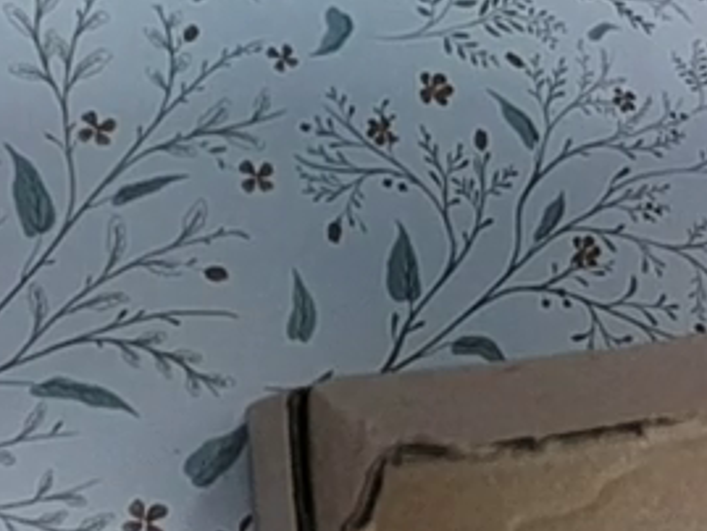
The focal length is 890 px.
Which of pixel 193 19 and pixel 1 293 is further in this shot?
pixel 193 19

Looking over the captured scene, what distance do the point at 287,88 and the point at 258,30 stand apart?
0.093 feet

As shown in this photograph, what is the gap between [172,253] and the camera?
31.4 cm

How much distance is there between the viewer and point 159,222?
12.44 inches

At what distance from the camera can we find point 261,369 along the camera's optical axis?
31.4cm

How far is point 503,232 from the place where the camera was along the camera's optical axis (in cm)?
36.8

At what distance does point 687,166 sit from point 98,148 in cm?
27.8

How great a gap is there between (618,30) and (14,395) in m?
0.332

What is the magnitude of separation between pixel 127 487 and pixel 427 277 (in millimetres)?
139

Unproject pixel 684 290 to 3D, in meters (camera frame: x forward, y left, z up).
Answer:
(0.395, -0.152, -0.014)

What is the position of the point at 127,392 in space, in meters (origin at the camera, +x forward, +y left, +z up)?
(0.294, 0.075, -0.044)

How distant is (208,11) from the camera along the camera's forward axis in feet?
1.146

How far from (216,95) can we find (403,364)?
124mm

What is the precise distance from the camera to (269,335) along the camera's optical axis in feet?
1.045

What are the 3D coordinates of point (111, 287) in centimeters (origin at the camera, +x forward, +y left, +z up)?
(30.2, 8.3, -0.9)

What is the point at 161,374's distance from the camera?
30.0cm

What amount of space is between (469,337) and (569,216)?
78mm

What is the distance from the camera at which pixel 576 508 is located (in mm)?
128

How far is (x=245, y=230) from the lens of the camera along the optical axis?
327mm
